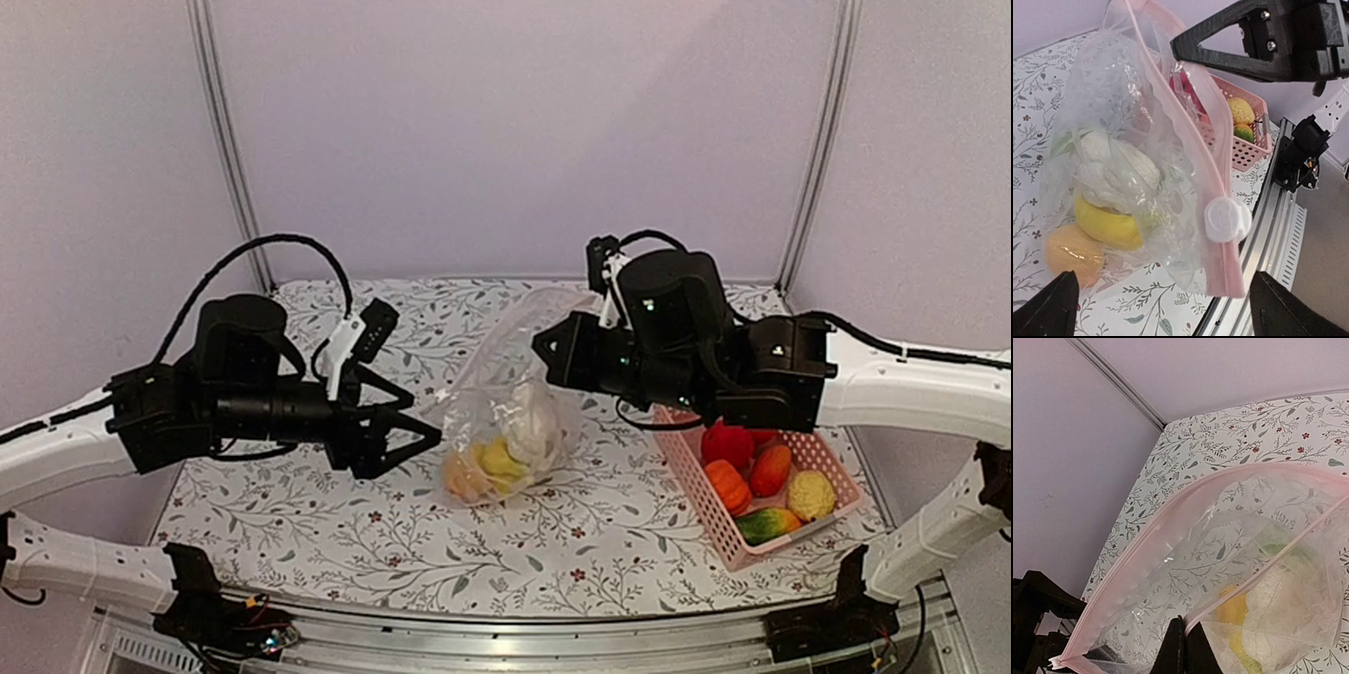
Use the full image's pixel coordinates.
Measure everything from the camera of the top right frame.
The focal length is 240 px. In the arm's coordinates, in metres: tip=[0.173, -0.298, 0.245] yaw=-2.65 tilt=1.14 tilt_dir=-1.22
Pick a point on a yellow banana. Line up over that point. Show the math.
Yellow banana: pixel (1106, 224)
Where the gripper would land: (1112, 310)
Error right in the image ≈ -0.023 m
Error up in the image ≈ 0.083 m
Image right, in the arm's axes = (cos(yaw), sin(yaw)) = (cos(-2.65), sin(-2.65)) = (-0.882, -0.472)
Image up, in the arm's axes = (-sin(yaw), cos(yaw)) = (0.472, -0.882)
Move = error right * image right + error up * image up = -0.023 * (-0.882, -0.472) + 0.083 * (0.472, -0.882) = (0.059, -0.062) m
Goal = tip + move = (0.173, -0.298) + (0.059, -0.062) = (0.232, -0.360) m
Distance to move = sqrt(0.059^2 + (-0.062)^2) = 0.086 m
Already lined up (within 0.02 m)? 0.086 >= 0.02, so no
